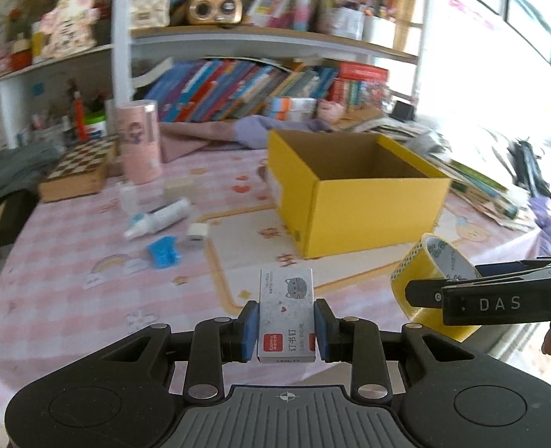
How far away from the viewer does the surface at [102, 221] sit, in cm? ~43.8 centimeters
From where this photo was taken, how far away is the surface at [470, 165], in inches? ~24.8 inches
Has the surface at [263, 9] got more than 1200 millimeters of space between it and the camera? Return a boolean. false
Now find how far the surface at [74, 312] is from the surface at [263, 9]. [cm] ~85.2 centimeters
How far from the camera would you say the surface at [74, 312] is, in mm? ~280 millimeters
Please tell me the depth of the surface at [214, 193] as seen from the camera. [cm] ~53.3 centimeters
